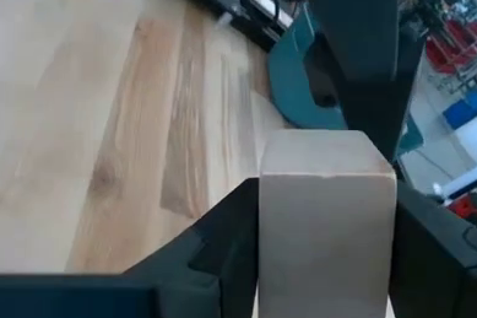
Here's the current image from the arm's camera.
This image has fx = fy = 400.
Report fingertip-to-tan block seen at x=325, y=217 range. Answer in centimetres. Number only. 2.4
